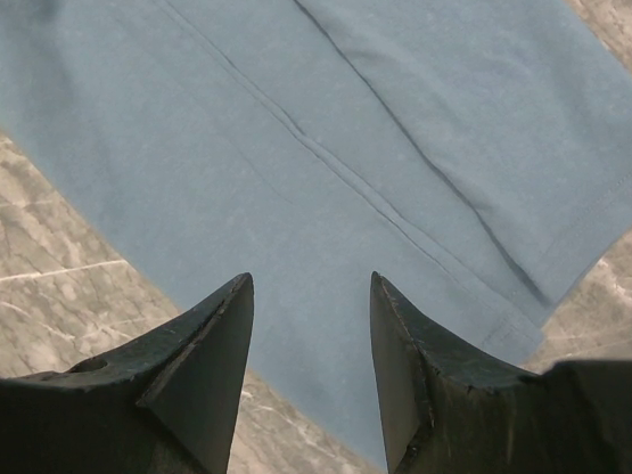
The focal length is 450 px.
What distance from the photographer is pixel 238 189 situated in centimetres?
25.0

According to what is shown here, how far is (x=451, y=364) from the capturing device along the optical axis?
76 mm

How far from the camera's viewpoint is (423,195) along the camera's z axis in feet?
0.829

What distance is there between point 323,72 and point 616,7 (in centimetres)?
17.2

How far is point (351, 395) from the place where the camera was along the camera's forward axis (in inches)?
10.14

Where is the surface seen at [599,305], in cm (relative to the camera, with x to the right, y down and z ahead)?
(16.6, 4.0, 25.6)

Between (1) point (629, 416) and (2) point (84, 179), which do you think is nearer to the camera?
(1) point (629, 416)

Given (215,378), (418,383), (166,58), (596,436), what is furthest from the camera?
(166,58)

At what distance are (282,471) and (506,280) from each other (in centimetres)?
16.9

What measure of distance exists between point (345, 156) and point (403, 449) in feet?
0.619

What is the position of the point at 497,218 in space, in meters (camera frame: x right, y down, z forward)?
(0.103, -0.011, 0.251)

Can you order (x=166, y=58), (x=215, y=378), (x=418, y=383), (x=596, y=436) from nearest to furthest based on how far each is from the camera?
1. (x=596, y=436)
2. (x=418, y=383)
3. (x=215, y=378)
4. (x=166, y=58)

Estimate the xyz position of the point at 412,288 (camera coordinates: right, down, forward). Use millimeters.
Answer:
(55, 29, 253)

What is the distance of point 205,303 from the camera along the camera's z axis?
0.383ft

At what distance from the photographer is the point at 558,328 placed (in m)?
0.257

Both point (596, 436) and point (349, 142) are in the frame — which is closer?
point (596, 436)

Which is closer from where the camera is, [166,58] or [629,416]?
[629,416]

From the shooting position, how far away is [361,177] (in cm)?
25.2

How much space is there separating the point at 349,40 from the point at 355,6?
0.020 metres

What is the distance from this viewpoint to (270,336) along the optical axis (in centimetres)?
25.5

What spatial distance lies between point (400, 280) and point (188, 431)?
0.607ft

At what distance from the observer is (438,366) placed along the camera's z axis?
74 millimetres
